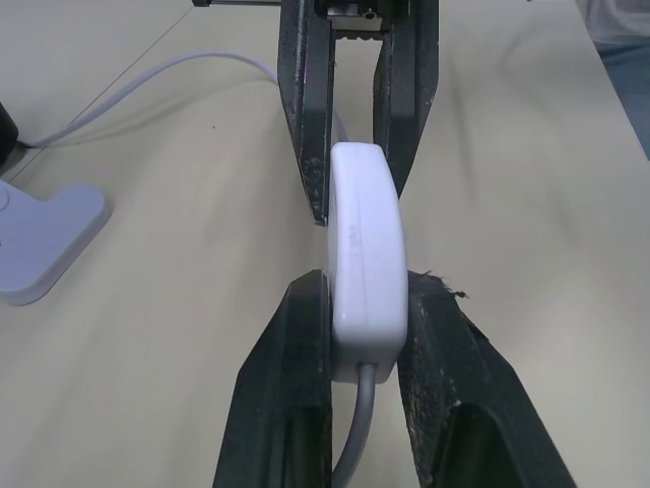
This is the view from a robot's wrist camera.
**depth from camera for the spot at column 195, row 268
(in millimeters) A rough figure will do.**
203 mm

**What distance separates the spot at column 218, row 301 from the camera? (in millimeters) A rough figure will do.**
188 mm

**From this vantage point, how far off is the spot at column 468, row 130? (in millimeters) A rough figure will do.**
252 mm

